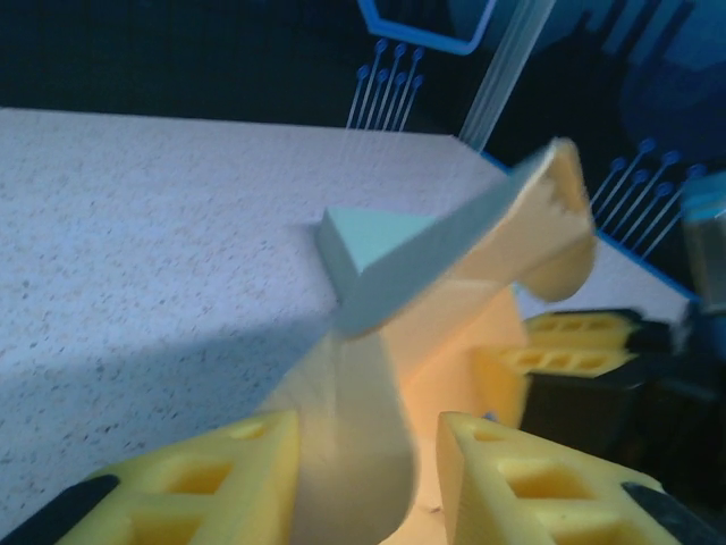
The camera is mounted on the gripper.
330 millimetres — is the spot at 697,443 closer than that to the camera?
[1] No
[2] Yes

[2] Yes

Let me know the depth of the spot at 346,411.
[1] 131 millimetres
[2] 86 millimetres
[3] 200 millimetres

[2] 86 millimetres

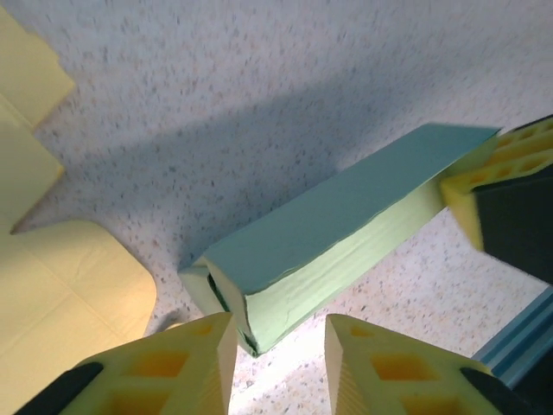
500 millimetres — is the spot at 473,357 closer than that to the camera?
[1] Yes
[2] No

[1] Yes

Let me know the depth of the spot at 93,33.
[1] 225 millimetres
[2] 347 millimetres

[1] 225 millimetres

